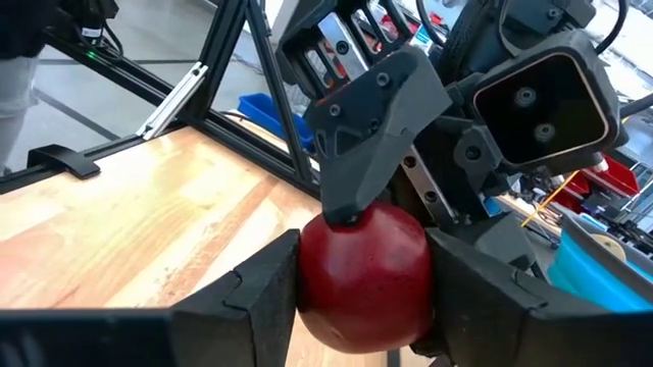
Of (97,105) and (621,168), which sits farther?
(621,168)

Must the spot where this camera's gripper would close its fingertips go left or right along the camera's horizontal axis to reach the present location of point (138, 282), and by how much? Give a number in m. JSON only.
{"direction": "left", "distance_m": 0.178}

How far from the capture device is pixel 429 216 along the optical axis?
16.3cm

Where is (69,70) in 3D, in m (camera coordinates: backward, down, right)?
(-2.240, -0.789, -1.778)

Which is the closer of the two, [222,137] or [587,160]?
[587,160]

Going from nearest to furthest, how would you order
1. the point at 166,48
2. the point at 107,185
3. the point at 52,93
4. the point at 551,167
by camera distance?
the point at 551,167, the point at 107,185, the point at 52,93, the point at 166,48

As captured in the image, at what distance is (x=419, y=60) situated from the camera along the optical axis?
0.13 meters

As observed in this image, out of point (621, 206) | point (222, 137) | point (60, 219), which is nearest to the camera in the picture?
point (60, 219)

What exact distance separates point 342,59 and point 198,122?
19.09 inches

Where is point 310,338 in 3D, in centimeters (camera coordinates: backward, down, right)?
(-33.1, 15.5, -1.8)

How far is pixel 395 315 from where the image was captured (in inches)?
3.39

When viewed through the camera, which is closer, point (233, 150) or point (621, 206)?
point (233, 150)

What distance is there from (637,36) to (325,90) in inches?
209.02

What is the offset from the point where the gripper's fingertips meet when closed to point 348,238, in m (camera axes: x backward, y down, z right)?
(0.019, -0.004, -0.005)

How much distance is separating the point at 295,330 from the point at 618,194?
5.36 metres

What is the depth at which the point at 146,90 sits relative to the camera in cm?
56.6

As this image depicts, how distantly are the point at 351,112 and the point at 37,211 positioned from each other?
0.32m

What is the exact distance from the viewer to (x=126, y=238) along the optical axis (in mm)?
318

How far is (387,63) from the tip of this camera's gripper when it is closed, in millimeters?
72

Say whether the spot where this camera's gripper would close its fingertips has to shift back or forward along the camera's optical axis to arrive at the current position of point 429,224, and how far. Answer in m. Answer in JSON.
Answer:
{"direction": "forward", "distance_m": 0.055}

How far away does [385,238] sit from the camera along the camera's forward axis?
9.1 cm

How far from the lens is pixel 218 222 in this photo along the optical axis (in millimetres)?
407

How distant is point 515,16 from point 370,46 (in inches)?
3.73

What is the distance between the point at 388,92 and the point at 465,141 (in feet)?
0.15

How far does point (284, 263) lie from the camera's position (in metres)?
0.08

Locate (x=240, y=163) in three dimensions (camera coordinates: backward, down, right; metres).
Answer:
(-0.555, -0.037, -0.148)

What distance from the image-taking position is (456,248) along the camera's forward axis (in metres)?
0.09
